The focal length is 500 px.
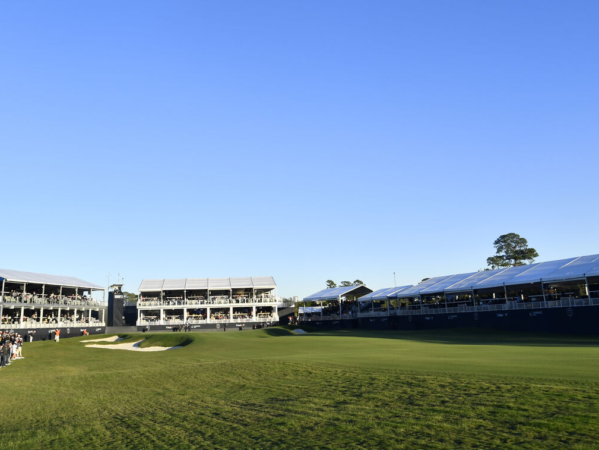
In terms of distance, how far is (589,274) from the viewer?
4590 centimetres

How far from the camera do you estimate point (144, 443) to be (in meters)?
11.0

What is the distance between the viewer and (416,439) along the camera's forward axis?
374 inches

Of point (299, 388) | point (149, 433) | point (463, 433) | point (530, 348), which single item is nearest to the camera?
point (463, 433)

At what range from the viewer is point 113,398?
691 inches

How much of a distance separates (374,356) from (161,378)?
9.96 metres

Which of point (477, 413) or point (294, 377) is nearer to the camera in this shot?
point (477, 413)

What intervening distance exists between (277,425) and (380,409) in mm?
2576

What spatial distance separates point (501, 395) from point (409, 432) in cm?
354

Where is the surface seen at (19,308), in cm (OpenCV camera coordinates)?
(-3787, 1134, 6573)

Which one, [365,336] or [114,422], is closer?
[114,422]

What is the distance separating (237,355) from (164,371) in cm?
676

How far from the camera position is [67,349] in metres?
42.2

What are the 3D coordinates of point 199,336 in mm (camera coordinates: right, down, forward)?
(-9376, 10500, 46263)

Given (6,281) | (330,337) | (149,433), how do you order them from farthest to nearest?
(6,281), (330,337), (149,433)

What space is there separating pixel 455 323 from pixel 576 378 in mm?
45688

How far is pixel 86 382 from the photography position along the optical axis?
22.5 meters

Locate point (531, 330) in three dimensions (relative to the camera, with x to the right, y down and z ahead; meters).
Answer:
(22.41, 10.20, 48.83)

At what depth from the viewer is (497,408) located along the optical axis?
11.1m

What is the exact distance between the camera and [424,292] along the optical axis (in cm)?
6411

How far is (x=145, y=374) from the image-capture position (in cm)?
2372

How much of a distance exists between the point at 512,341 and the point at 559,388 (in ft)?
81.3
